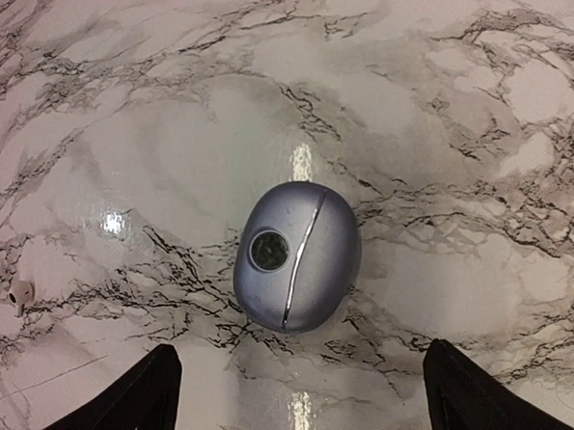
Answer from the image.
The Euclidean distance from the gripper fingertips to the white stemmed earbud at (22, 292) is 20.9cm.
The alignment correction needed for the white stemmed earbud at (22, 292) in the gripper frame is 19.4cm to the left and 4.6cm down.
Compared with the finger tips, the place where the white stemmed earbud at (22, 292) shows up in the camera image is higher.
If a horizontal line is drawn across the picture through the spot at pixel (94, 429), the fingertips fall above it.
